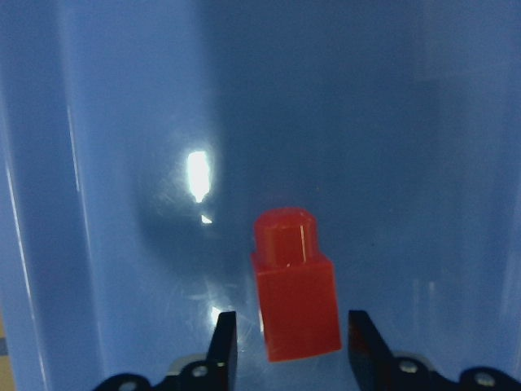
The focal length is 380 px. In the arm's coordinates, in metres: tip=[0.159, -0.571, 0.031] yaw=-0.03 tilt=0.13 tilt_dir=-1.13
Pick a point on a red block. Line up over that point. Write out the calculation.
Red block: at (295, 294)
Going straight down, the gripper lands at: (291, 332)
Gap right in the picture ≈ 0.002 m
Gap up in the picture ≈ 0.017 m
Picture right, in the arm's axes = (cos(yaw), sin(yaw)) = (cos(-0.03), sin(-0.03)) = (1.000, -0.030)
Picture up, in the arm's axes = (-sin(yaw), cos(yaw)) = (0.030, 1.000)
Move = gap right × picture right + gap up × picture up = 0.002 × (1.000, -0.030) + 0.017 × (0.030, 1.000) = (0.003, 0.017) m
Goal = tip + move = (0.159, -0.571) + (0.003, 0.017) = (0.162, -0.554) m
Distance to move = √(0.003² + 0.017²) = 0.017 m
Already lined up (within 0.02 m)? 0.017 < 0.02, so yes
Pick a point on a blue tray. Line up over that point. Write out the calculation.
Blue tray: at (122, 122)
Going straight down, the gripper lands at: (291, 332)
Gap right in the picture ≈ -0.074 m
Gap up in the picture ≈ 0.088 m
Picture right, in the arm's axes = (cos(yaw), sin(yaw)) = (cos(-0.03), sin(-0.03)) = (1.000, -0.030)
Picture up, in the arm's axes = (-sin(yaw), cos(yaw)) = (0.030, 1.000)
Move = gap right × picture right + gap up × picture up = -0.074 × (1.000, -0.030) + 0.088 × (0.030, 1.000) = (-0.071, 0.090) m
Goal = tip + move = (0.159, -0.571) + (-0.071, 0.090) = (0.088, -0.481) m
Distance to move = √((-0.071)² + 0.090²) = 0.115 m
Already lined up (within 0.02 m)? 0.115 ≥ 0.02, so no
